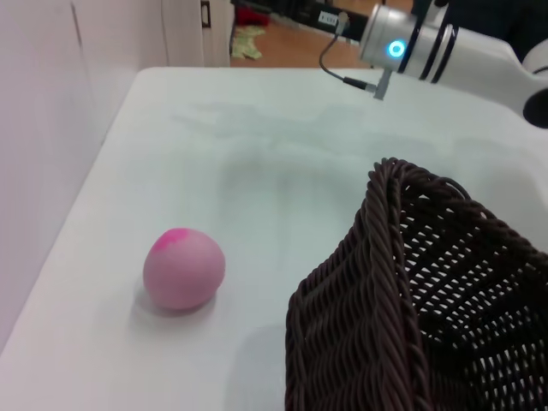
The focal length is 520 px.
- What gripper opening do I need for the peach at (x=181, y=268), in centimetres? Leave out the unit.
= 6.4
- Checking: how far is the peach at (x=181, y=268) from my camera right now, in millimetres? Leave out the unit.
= 397
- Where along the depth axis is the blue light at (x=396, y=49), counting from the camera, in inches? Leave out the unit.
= 18.8
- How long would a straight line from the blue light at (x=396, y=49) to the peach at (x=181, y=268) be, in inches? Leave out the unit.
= 10.8
